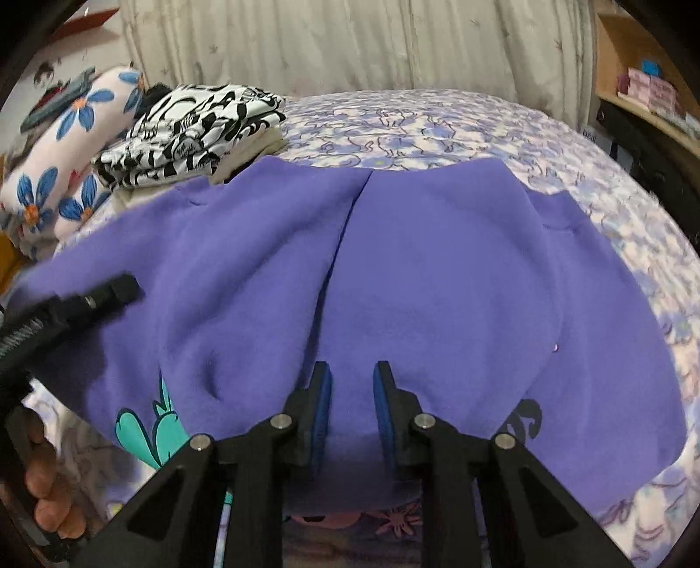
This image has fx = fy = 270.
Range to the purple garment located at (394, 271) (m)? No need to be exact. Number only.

0.16

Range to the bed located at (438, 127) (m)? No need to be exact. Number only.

0.44

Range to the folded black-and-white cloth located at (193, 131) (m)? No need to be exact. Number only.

0.25

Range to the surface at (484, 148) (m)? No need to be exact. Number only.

0.37

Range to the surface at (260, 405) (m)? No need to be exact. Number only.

0.11

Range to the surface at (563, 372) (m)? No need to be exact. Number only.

0.12

